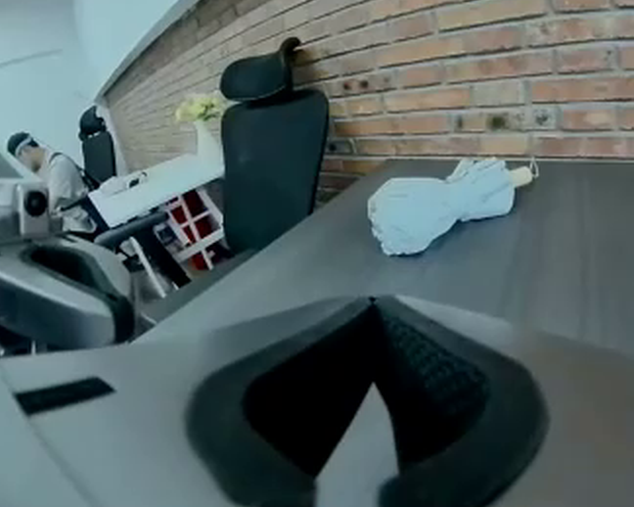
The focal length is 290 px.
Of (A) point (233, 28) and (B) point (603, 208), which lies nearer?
(B) point (603, 208)

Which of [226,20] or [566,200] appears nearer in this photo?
[566,200]

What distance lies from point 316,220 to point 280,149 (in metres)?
0.29

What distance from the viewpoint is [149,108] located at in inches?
73.41

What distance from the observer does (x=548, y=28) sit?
0.33 m

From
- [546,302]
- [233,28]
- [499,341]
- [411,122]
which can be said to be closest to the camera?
[499,341]

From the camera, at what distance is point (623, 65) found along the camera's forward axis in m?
0.28

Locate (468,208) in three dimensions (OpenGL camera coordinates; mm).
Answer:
(225, 58, -404)

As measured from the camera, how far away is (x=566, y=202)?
14.58 inches

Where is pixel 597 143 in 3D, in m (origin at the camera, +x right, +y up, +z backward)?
(0.549, 0.178, -0.395)

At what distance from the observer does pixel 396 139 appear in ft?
2.34

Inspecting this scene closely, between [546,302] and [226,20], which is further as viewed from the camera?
[226,20]

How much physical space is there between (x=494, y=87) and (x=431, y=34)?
0.611 feet

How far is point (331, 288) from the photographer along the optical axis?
0.42 metres

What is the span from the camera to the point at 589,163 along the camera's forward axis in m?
0.42

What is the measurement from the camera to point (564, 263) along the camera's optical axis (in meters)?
0.29

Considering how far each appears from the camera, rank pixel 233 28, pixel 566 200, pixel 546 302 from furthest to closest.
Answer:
pixel 233 28, pixel 566 200, pixel 546 302

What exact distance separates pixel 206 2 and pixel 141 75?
1.14 m

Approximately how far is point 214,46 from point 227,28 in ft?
0.46

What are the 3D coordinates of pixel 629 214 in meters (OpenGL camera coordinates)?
(0.446, 0.020, -0.291)

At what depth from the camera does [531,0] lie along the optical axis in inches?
12.45

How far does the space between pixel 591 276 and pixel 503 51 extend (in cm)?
46.2

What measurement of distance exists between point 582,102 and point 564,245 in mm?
331
